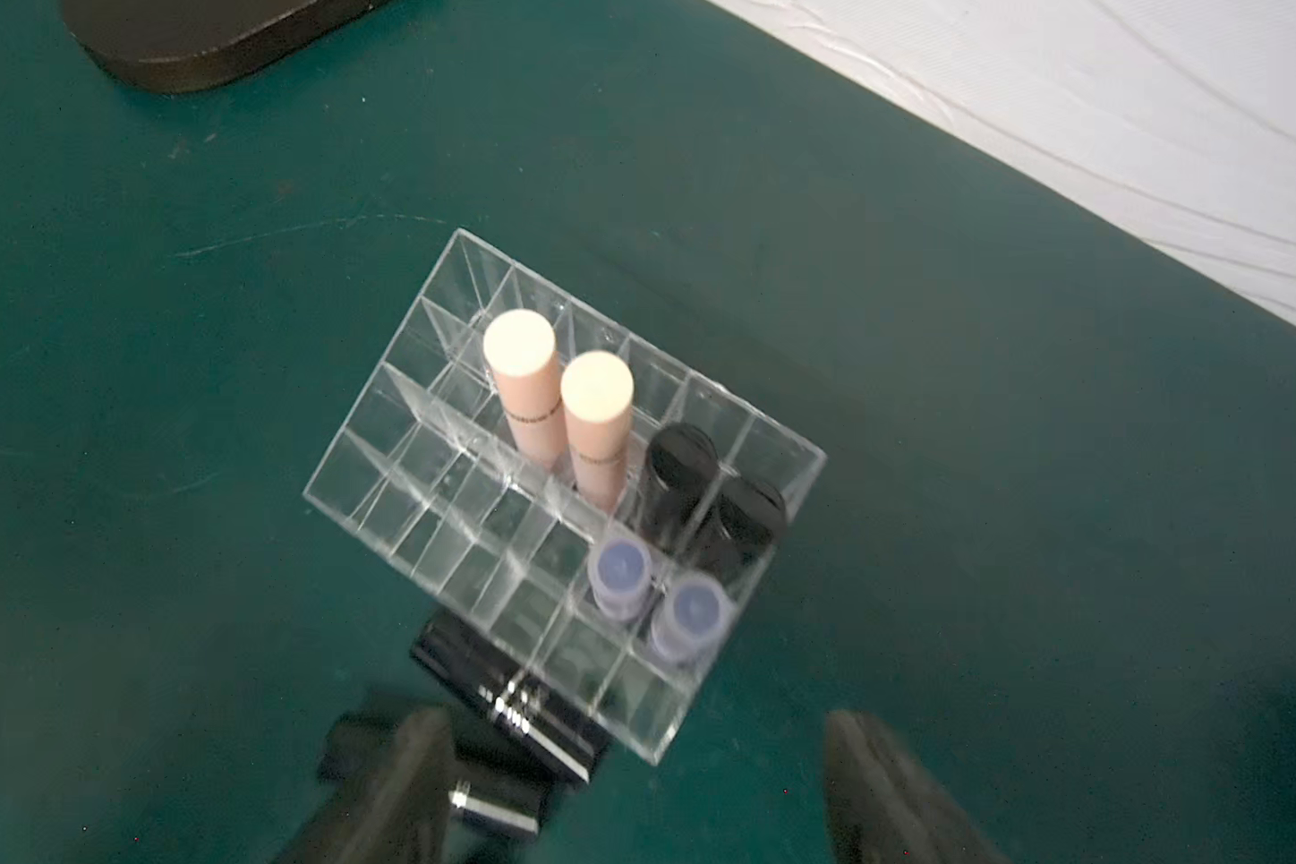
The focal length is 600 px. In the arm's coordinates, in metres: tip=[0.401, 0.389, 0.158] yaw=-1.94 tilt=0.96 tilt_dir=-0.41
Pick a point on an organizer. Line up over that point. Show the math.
Organizer: at (485, 525)
Where the gripper would land: (603, 749)
Error right in the picture ≈ -0.051 m
Error up in the picture ≈ 0.077 m
Picture right, in the arm's axes = (cos(yaw), sin(yaw)) = (cos(-1.94), sin(-1.94)) = (-0.361, -0.933)
Picture up, in the arm's axes = (-sin(yaw), cos(yaw)) = (0.933, -0.361)
Move = error right × picture right + error up × picture up = -0.051 × (-0.361, -0.933) + 0.077 × (0.933, -0.361) = (0.090, 0.020) m
Target = tip + move = (0.401, 0.389) + (0.090, 0.020) = (0.491, 0.409) m
Distance to move = √(0.090² + 0.020²) = 0.092 m
Lined up before the move (within 0.02 m)? 0.092 ≥ 0.02, so no
